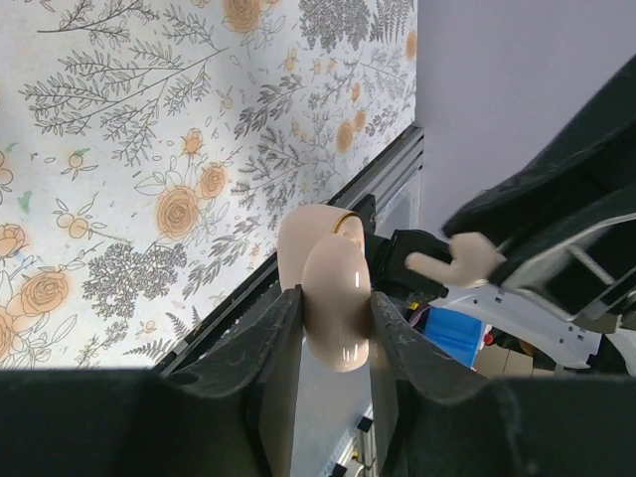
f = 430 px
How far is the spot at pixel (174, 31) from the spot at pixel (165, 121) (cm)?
About 6.0 centimetres apart.
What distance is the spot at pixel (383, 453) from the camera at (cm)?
It's about 9.0 centimetres away.
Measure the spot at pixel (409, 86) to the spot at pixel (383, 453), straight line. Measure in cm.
It's about 65.8 centimetres.
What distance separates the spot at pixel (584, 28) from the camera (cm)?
It's about 55.3 centimetres away.
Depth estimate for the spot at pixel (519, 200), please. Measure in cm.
About 14.2 centimetres from the camera.
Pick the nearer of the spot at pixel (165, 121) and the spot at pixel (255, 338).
The spot at pixel (255, 338) is closer to the camera.
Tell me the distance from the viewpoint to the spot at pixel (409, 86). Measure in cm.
Estimated at 66.8 centimetres.
